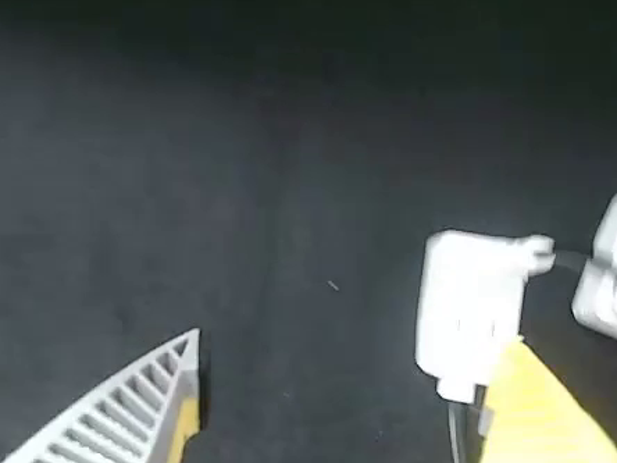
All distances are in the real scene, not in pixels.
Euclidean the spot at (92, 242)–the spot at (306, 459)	111mm
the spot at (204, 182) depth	234mm
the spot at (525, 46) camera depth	245mm
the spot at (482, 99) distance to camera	243mm
